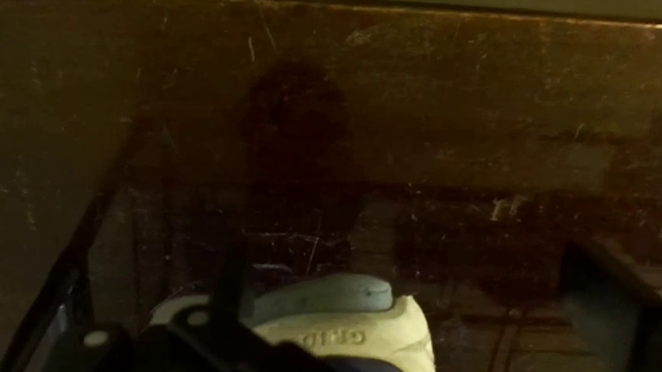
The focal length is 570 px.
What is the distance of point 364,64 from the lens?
0.314m

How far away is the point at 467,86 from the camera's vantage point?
1.065 feet

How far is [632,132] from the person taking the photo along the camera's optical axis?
349 mm

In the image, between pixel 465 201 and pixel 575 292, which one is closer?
pixel 575 292

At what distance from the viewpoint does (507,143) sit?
0.343 metres

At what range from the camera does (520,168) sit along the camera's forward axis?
35.2 cm

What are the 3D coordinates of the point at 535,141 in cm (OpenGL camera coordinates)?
(12.0, 2.6, -34.5)

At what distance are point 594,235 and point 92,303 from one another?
334 millimetres

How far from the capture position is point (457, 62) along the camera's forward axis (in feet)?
1.043

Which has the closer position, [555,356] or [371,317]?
[371,317]

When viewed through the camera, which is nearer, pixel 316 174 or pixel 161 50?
pixel 161 50

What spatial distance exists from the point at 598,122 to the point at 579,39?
0.053 metres

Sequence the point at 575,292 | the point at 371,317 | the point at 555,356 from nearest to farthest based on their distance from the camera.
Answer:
the point at 575,292 < the point at 371,317 < the point at 555,356

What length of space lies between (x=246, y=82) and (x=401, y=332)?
17.3 cm

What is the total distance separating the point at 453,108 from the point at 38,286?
286 millimetres

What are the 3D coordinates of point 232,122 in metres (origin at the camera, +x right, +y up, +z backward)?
(-0.057, 0.036, -0.325)

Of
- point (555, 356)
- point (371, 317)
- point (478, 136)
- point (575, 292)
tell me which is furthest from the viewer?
point (555, 356)

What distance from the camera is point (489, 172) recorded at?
351 mm

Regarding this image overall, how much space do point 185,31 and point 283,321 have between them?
17.6cm

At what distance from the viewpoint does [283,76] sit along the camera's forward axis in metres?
0.314

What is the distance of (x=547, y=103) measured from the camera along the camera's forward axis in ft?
1.096

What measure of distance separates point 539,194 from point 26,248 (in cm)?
32.3

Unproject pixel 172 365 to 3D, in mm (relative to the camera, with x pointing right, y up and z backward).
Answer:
(-31, -35, -111)
